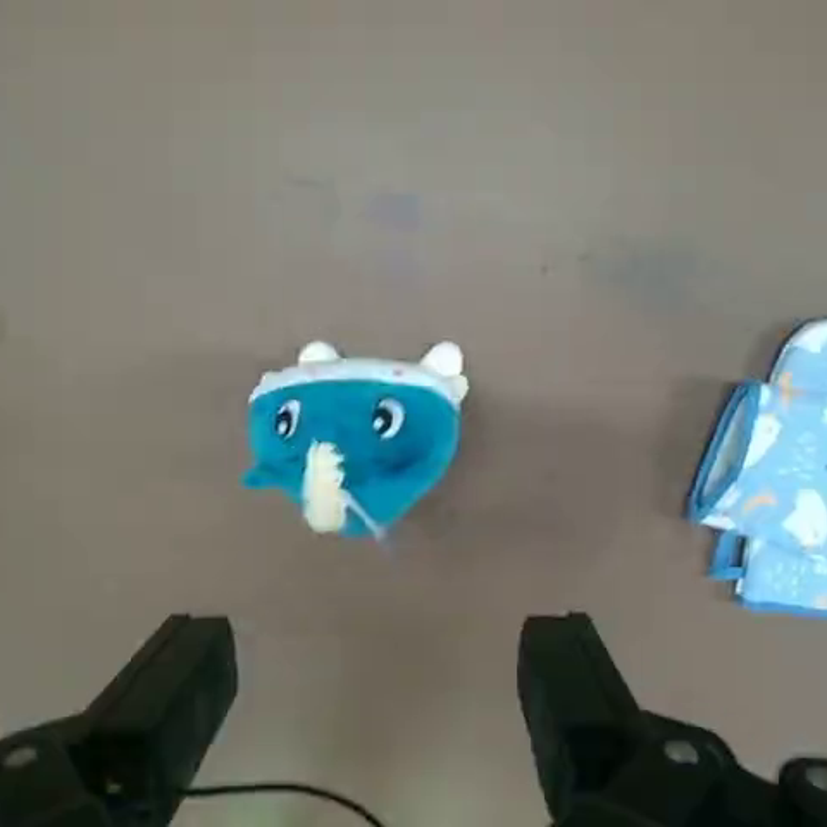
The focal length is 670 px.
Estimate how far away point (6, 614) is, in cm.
61.8
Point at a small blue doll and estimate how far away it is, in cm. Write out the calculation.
Pixel: (354, 435)
Endpoints: (249, 431), (457, 442)
Size in the image = √((457 − 249)² + (442 − 431)²) = 208 px
True size ≈ 13.3 cm
Depth = focal length × true size / size in the image = 670 × 13.3 / 208 = 42.8 cm
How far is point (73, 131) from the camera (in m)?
0.532
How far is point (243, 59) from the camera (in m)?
0.521
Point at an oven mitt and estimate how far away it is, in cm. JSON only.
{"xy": [820, 474], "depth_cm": 55.0}
